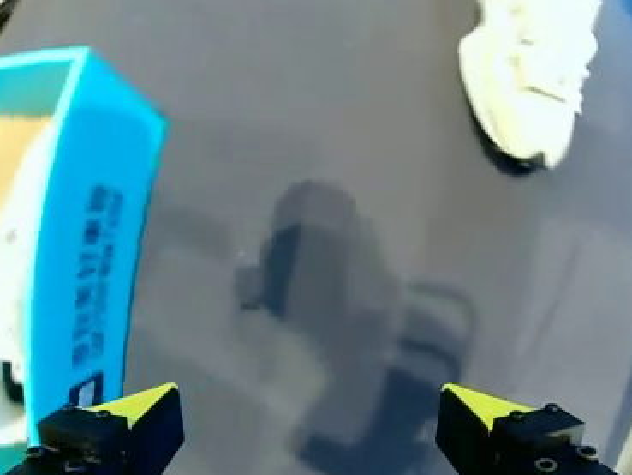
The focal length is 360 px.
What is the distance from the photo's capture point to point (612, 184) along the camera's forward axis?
317 millimetres

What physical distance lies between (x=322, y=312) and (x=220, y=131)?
0.185 metres

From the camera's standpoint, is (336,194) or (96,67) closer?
(96,67)

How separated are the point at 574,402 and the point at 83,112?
52.8 cm

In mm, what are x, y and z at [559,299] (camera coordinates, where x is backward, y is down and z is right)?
(-309, 61, 251)

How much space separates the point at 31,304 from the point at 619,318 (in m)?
0.550

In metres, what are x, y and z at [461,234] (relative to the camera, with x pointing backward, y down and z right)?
(-0.310, -0.004, 0.132)

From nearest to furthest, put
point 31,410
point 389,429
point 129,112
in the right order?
point 31,410, point 129,112, point 389,429

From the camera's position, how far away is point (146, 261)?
0.303 metres

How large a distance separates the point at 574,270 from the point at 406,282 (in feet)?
0.637

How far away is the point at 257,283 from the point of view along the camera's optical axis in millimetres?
305

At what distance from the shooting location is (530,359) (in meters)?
0.306

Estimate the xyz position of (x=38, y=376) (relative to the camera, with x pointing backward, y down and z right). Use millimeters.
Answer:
(-169, 87, -178)

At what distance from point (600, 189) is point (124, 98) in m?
0.473

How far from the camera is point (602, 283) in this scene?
31.1 centimetres

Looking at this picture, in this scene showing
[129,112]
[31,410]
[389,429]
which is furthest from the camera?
[389,429]

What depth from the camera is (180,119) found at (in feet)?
1.011

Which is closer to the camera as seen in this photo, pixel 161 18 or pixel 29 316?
pixel 29 316

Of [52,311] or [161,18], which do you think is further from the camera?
[161,18]

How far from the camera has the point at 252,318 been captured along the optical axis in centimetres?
30.3

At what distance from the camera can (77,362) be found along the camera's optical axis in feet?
0.711

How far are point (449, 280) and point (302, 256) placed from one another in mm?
133

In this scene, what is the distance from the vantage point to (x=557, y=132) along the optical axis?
251 mm
